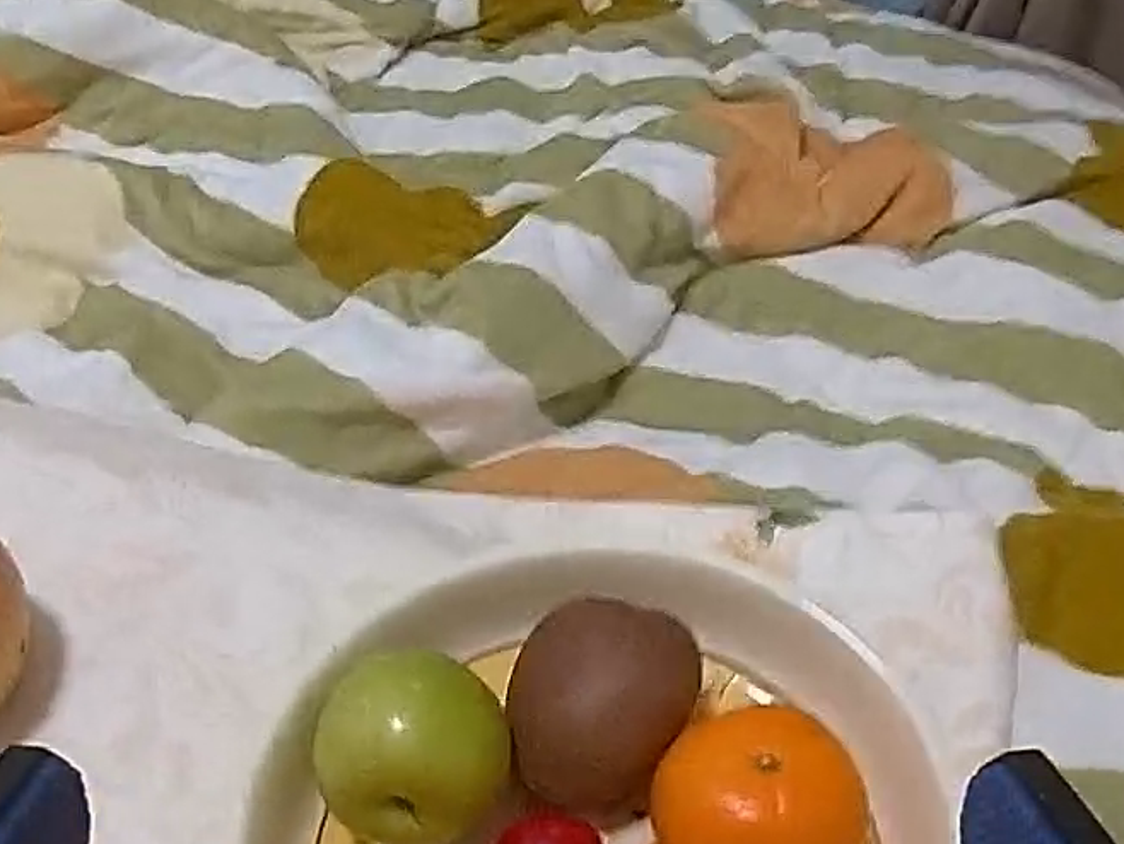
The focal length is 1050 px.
check: width of the green apple at (414, 752) < 30 millimetres? (Y/N)
Answer: N
check: width of the kiwi at (603, 684) < 21 millimetres? (Y/N)
Answer: N
How much is the distance from the green apple at (414, 752) to the kiwi at (603, 684)? Write numbers in words.
Answer: fifty-six millimetres
